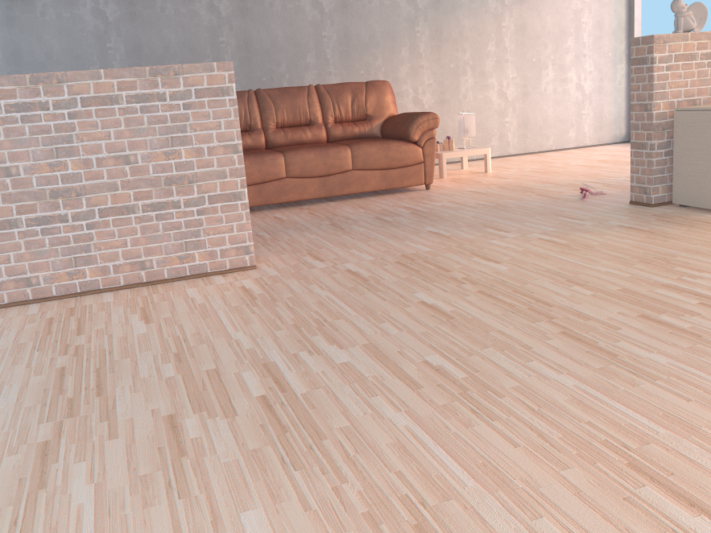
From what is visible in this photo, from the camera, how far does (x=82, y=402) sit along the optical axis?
2187 millimetres

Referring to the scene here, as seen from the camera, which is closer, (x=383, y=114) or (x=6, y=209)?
(x=6, y=209)

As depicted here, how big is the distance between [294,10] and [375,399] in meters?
5.92

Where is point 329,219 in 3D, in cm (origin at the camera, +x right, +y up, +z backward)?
(-18, 33, -506)

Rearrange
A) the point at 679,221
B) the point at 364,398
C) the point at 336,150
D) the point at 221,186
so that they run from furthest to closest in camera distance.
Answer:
the point at 336,150 → the point at 679,221 → the point at 221,186 → the point at 364,398

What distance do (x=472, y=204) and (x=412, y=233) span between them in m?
1.02

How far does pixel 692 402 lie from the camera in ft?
6.13

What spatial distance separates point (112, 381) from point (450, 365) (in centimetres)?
110

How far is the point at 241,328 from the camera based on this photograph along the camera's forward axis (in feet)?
9.10

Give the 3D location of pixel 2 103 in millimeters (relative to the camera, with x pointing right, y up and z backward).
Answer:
(-1590, 734, -3200)

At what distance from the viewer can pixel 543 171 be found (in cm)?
674

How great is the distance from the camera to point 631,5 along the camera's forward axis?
8380 mm

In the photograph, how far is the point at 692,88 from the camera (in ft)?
14.6

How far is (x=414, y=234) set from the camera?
4.29 metres

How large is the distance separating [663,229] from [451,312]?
1.76m

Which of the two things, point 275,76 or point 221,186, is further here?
point 275,76

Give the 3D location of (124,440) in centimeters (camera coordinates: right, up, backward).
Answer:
(-62, -46, -191)

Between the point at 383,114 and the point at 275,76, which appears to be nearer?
the point at 383,114

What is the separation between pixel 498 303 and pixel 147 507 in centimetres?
166

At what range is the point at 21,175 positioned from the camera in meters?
3.29

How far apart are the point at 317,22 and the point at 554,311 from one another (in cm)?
539

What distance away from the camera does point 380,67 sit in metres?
7.54

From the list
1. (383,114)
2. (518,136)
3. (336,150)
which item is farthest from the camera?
(518,136)
